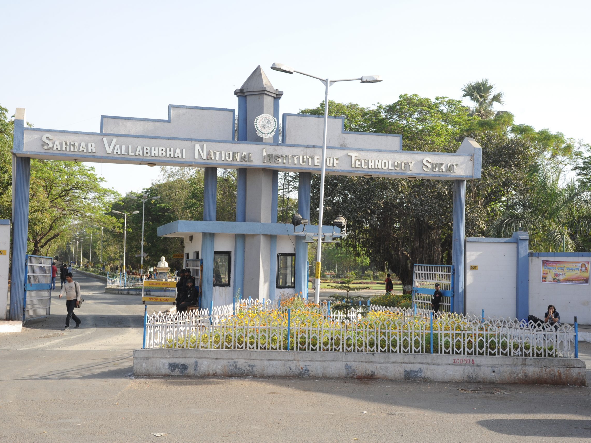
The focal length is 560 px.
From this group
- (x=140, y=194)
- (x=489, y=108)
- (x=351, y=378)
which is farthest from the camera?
(x=140, y=194)

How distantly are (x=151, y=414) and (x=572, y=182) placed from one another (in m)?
21.1

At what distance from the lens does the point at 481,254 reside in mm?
18619

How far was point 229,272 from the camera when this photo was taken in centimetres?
1825

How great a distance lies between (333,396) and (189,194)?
144ft

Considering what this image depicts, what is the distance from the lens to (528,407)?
845cm

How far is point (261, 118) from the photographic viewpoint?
1832cm

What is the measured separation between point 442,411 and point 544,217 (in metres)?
18.5

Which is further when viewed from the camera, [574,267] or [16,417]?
[574,267]

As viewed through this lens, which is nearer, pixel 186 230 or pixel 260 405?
pixel 260 405

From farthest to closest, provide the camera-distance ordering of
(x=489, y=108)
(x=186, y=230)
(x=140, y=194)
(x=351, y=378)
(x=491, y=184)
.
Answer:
(x=140, y=194)
(x=489, y=108)
(x=491, y=184)
(x=186, y=230)
(x=351, y=378)

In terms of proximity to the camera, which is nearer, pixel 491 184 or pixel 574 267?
pixel 574 267

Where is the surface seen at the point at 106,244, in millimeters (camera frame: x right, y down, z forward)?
(-25534, 3155, 75333)

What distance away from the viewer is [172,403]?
8203mm

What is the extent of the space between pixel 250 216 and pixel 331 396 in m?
10.4

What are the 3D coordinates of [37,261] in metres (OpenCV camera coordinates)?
(-8.15, 1.26, 17.61)

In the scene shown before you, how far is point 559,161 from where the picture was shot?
99.6ft

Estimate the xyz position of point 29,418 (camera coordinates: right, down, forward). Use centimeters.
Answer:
(-345, 255, 723)

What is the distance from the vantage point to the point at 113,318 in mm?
19786

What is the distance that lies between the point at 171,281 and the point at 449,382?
2150 centimetres

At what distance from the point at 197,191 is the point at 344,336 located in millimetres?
39875

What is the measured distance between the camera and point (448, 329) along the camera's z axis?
1089 cm

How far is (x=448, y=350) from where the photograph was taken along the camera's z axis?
10.4m
